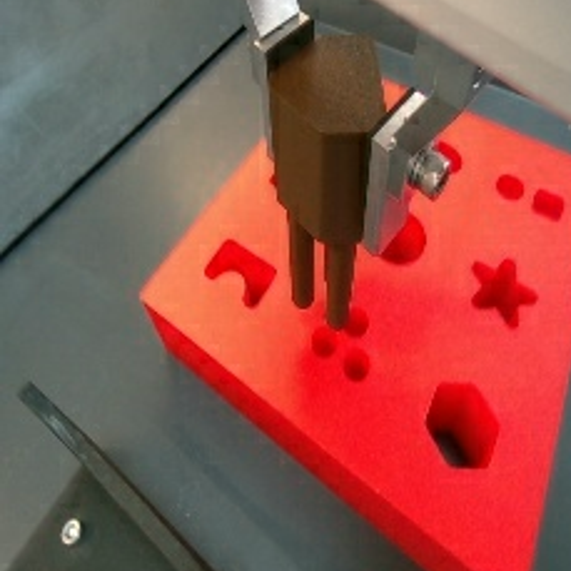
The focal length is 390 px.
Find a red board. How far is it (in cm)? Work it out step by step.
Location: (465, 337)
Edges: (147, 285), (570, 370)
Apparent size = √((570 - 147)² + (370 - 285)²) = 431 px
Actual size ≈ 24.2 cm
Depth = focal length × actual size / apparent size = 390 × 24.2 / 431 = 21.9 cm
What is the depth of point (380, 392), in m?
0.200
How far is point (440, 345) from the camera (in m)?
0.211
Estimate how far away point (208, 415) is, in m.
0.250
